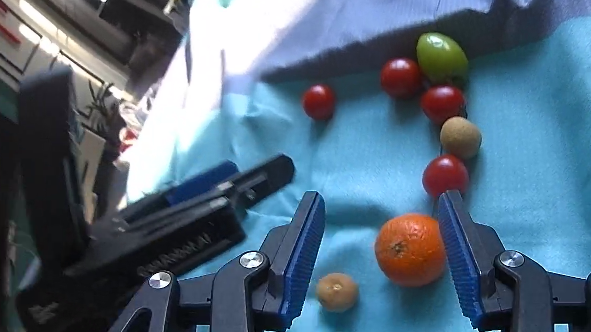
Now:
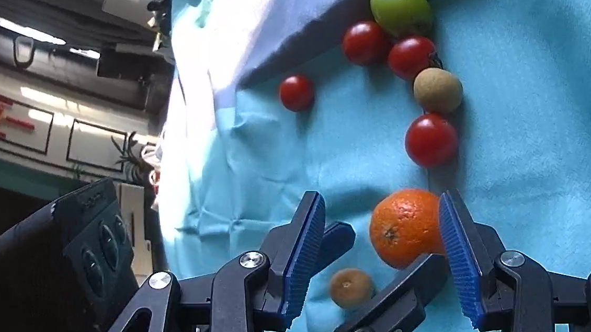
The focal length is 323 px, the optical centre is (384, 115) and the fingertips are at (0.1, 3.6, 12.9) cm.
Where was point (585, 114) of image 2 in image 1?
[577, 185]
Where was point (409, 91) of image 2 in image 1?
[432, 131]
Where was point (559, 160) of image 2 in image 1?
[548, 217]
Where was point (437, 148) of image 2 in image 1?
[450, 185]
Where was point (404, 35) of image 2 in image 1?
[440, 82]
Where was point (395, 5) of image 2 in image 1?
[439, 54]
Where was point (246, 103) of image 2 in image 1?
[264, 96]
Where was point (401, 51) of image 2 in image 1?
[436, 96]
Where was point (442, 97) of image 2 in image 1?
[466, 145]
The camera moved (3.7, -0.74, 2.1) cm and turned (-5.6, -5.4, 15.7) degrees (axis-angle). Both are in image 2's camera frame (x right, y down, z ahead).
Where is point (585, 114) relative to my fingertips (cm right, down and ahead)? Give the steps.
Same point in image 1: (577, 185)
Lens distortion: too large to triangulate
Estimated depth ≈ 12.3 cm
Right of the camera ≈ 8.9 cm
Down from the camera ≈ -0.1 cm
From the fingertips = (right, down, depth) − fingertips = (8.9, -0.1, 12.3) − (0.1, 3.6, 12.9) = (8.8, -3.7, -0.6) cm
Between the fingers? no
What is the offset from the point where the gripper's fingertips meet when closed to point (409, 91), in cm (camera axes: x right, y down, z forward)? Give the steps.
Same point in image 1: (432, 131)
Lens distortion: small
Without the rotation = (432, 131) rotated by (5.6, 5.4, -15.7) degrees = (462, 82)
Shift in x = 462 − 409 = 53 px
Pixels from centre = 462 − 384 = 78 px
Depth = (focal length × move right − pixels from centre × move ahead) / shift = (323 × 3.7 − 78 × 2.1) / 53 = (1195.1 − 163.8) / 53 = 1031.3 / 53 = 19.5 cm
Right of the camera = (x − centre x) × depth / focal length = (409 − 384) × 19.5 / 323 = 1.5 cm
Down from the camera = (y − centre y) × depth / focal length = (91 − 115) × 19.5 / 323 = -1.4 cm
From the fingertips = (right, down, depth) − fingertips = (1.5, -1.4, 19.5) − (0.1, 3.6, 12.9) = (1.4, -5.0, 6.6) cm
Between the fingers? no
